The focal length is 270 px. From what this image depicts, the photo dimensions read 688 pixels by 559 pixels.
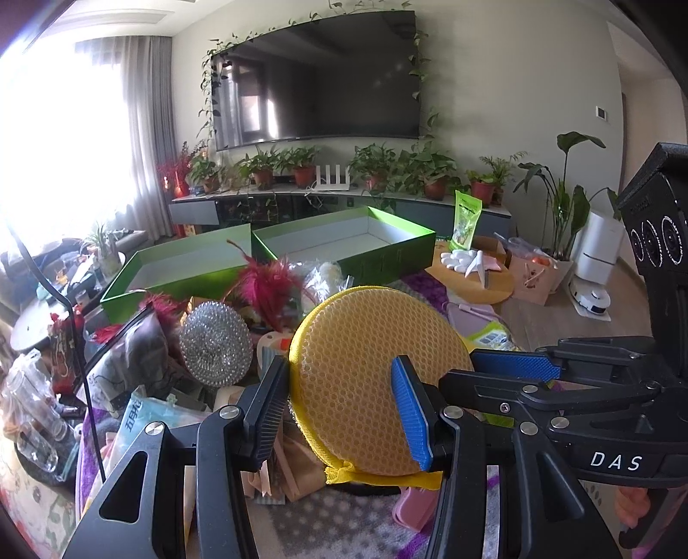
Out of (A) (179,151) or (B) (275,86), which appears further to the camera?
(A) (179,151)

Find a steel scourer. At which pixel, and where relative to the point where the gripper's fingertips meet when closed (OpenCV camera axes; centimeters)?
(215,344), offset (-10.8, 0.8, 7.4)

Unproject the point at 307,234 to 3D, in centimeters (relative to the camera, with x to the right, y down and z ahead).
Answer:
(-7.3, -12.3, 54.1)

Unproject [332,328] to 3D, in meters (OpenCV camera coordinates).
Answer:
(-0.005, 0.017, 0.127)

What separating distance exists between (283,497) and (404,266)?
378 millimetres

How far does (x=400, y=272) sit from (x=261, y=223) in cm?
168.9

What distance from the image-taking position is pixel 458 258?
713 millimetres

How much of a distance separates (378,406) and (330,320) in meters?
0.047

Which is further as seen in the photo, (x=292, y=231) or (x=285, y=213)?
(x=285, y=213)

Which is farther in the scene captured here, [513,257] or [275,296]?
[513,257]

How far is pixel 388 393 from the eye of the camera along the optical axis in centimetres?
11.6

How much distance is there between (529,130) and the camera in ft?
3.546

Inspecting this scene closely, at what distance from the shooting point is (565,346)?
11.2cm

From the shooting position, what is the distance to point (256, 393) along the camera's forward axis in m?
0.088

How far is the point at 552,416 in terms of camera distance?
6.3 cm

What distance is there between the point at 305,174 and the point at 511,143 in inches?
53.31

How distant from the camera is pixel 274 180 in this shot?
182.2 cm

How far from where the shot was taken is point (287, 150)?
1.581 m
